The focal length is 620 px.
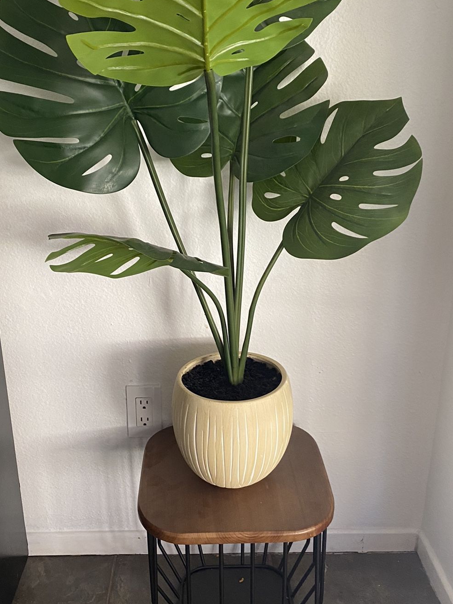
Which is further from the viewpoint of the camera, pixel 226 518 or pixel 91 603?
pixel 91 603

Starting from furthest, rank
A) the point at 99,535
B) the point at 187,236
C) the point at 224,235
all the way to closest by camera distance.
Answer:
the point at 99,535 → the point at 187,236 → the point at 224,235

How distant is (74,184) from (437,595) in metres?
1.21

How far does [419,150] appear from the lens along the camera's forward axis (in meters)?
1.08

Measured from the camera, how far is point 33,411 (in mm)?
1434

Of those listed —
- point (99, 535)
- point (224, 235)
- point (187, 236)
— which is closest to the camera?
point (224, 235)

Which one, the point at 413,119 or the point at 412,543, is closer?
the point at 413,119

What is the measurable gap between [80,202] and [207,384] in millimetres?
454

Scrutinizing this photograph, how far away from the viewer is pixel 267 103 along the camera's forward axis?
1.15 m

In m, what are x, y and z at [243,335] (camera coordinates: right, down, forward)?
(0.04, 0.08, 1.39)

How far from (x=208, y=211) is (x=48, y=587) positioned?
96cm

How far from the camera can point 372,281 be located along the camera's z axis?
1351mm

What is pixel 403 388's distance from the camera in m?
1.44

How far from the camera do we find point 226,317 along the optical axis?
1.36 metres

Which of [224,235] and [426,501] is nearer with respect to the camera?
[224,235]

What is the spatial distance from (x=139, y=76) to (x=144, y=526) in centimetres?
76

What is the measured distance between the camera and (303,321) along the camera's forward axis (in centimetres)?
138

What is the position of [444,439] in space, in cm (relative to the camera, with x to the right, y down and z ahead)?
(50, 32, 142)

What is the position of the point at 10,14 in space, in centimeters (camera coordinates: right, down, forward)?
(-37, -50, 108)

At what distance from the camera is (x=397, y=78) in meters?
1.22

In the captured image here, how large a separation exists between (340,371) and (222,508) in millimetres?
455

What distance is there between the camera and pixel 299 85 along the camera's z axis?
114 cm

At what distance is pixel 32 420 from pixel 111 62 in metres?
0.92
